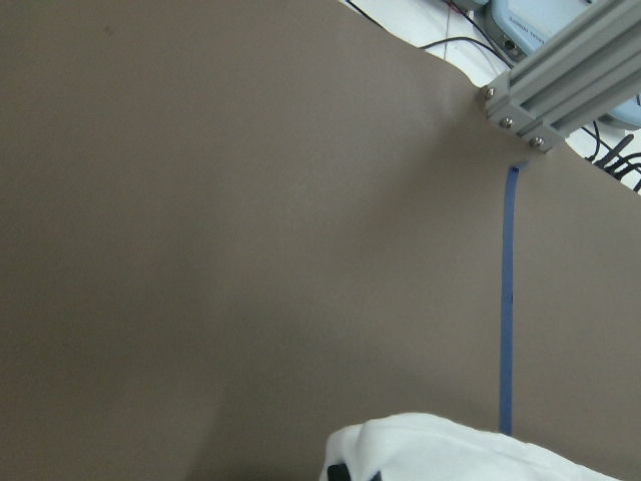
How far away from the viewer does the point at (x=221, y=260) sit?
8.8 inches
ok so the point at (x=523, y=268) and the point at (x=327, y=173), which one is further away from the camera in this shot
the point at (x=523, y=268)
Which one's further back, the point at (x=184, y=362) or the point at (x=239, y=176)?
the point at (x=239, y=176)
Estimate the camera's range to the point at (x=140, y=68).
9.3 inches
What's the distance from my viewpoint to the point at (x=259, y=421)?
8.1 inches
distance the point at (x=327, y=173) and the point at (x=523, y=268)
6.2 inches
